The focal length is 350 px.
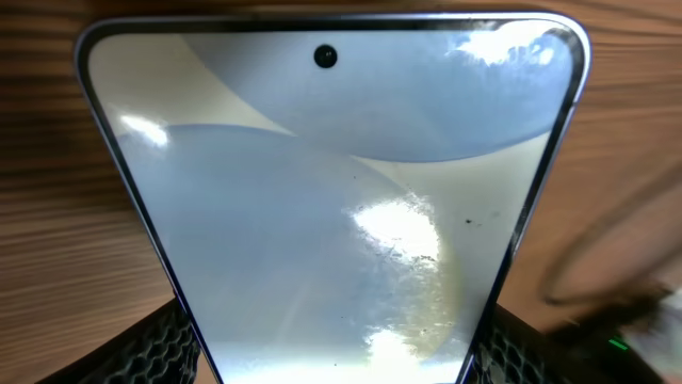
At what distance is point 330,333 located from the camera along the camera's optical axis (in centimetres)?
8.7

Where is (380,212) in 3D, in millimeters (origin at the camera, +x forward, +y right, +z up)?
(67, 8, -4)

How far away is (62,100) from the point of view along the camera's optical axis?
7.0 cm

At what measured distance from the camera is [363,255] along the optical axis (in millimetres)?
73

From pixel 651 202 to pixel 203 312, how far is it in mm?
286

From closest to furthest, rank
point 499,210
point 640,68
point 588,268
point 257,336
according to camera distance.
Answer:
point 499,210 < point 257,336 < point 640,68 < point 588,268

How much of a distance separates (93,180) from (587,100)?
0.542 ft

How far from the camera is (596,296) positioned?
1.176 ft

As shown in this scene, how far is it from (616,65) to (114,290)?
18.9cm

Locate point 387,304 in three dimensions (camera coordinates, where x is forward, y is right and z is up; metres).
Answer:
(0.081, 0.011, -0.026)

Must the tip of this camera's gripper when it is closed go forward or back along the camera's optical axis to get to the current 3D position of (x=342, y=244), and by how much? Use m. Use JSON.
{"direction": "back", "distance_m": 0.024}

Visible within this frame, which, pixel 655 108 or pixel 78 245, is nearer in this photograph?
pixel 78 245

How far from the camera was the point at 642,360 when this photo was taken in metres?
0.361

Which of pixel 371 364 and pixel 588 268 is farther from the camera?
pixel 588 268

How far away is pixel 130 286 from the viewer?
11.2cm

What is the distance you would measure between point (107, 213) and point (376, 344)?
0.259 feet

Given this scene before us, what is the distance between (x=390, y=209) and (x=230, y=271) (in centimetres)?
3.8

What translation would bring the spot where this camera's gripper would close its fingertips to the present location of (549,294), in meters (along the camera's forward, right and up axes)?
(0.199, 0.179, -0.054)

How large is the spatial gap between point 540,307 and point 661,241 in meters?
0.126

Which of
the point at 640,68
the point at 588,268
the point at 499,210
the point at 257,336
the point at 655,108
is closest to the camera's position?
the point at 499,210

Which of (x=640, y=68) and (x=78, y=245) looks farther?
(x=640, y=68)

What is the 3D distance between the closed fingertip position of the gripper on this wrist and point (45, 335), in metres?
0.099

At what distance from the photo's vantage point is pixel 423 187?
0.064m

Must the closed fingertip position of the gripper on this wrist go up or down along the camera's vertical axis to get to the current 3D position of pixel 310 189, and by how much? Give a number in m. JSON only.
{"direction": "up", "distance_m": 0.034}

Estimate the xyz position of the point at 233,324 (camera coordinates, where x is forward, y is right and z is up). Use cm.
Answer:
(8.6, -2.7, -3.3)

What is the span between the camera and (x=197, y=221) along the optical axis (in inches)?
2.69

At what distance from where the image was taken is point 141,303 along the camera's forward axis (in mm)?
119
